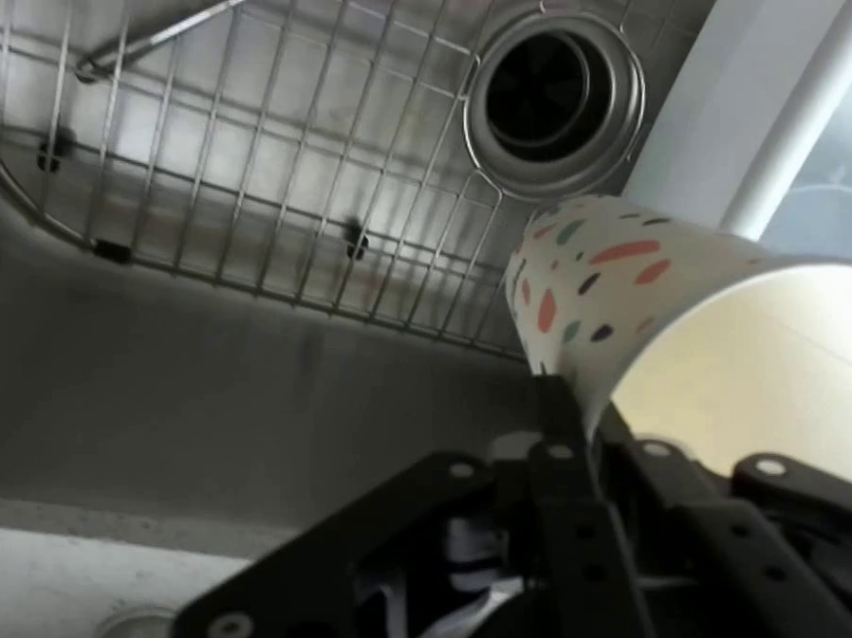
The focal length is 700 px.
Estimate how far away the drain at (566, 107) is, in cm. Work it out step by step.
Real span ~ 12.0 cm
Endpoints: (466, 107), (642, 107)
Apparent span = 642 - 466 = 176 px
Distance from the camera = focal length * real span / apparent span = 700 * 12.0 / 176 = 47.7 cm
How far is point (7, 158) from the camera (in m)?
0.405
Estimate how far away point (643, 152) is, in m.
0.454
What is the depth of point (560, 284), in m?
0.187
